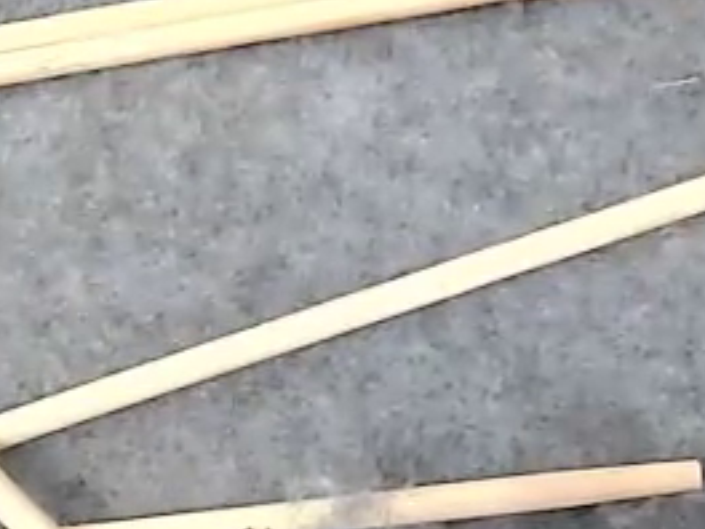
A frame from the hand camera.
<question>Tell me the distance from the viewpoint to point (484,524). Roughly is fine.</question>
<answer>That's 0.18 metres.</answer>
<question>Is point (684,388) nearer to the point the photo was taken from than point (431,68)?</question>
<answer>Yes.</answer>
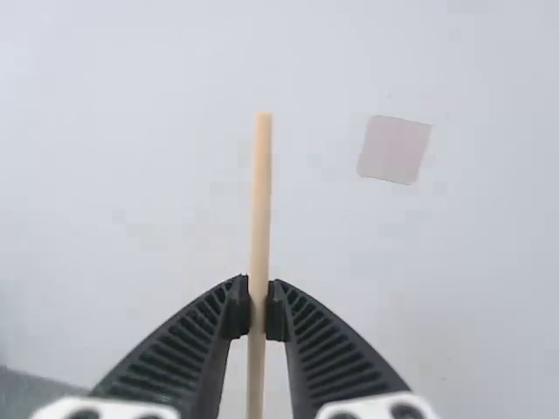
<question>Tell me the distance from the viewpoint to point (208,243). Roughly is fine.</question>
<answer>That's 0.46 metres.</answer>
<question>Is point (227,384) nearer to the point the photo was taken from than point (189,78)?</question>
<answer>No.</answer>
